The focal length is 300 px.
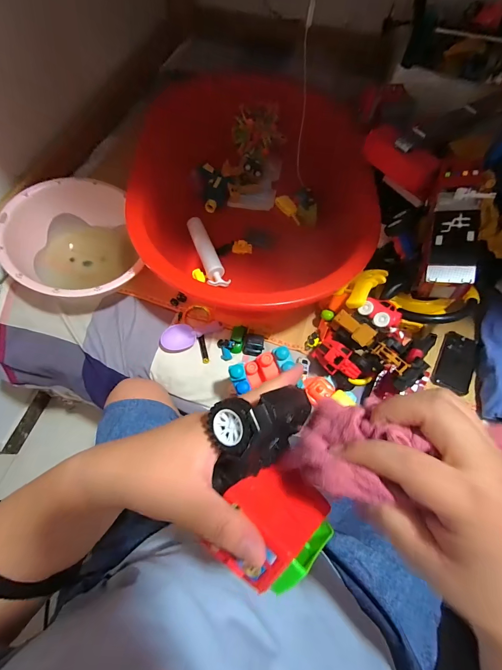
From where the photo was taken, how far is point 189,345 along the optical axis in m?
0.67

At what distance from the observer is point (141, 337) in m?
0.68

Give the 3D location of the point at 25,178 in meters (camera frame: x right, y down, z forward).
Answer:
(-0.648, -0.444, 0.866)

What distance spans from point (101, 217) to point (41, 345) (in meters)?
0.35

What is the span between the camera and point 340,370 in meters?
0.61

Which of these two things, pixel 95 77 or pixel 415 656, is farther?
pixel 95 77

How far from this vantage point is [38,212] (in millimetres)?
682

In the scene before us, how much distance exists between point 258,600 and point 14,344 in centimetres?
71.0

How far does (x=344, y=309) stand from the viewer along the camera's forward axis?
0.65m

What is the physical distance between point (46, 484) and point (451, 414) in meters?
0.29

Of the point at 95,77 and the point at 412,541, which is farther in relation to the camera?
the point at 95,77

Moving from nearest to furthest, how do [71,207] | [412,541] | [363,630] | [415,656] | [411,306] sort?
[412,541] → [363,630] → [415,656] → [411,306] → [71,207]

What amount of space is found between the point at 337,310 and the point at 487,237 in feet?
1.38

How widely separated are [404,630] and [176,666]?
38.1 centimetres

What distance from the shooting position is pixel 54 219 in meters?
0.71

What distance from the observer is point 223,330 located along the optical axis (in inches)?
27.86

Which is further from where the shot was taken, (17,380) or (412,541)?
(17,380)

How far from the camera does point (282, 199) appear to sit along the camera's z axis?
0.91 meters

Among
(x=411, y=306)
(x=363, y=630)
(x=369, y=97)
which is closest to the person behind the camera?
(x=363, y=630)

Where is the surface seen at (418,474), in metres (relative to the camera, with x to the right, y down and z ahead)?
(0.087, 0.073, 0.155)

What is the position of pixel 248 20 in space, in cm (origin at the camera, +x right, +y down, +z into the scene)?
(-1.3, -103.9, 105.8)

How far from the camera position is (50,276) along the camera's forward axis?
69.7cm

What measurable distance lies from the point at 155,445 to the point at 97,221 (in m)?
0.74
